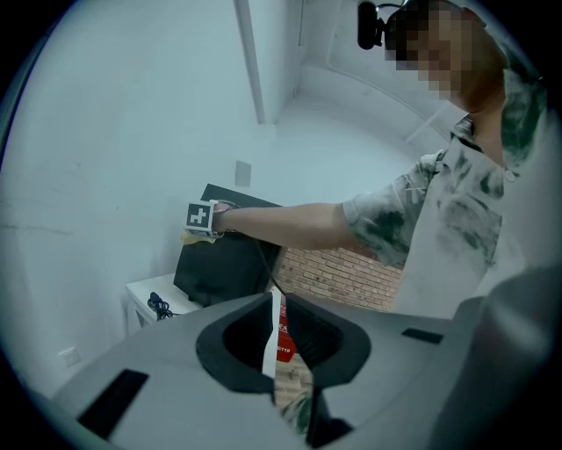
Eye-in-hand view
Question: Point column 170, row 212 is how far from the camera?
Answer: About 57.4 cm.

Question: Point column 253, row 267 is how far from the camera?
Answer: About 42.8 cm.

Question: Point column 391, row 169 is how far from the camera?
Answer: About 126.8 cm.

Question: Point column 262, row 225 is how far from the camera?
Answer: About 28.3 cm.

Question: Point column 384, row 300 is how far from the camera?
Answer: About 119.6 cm.

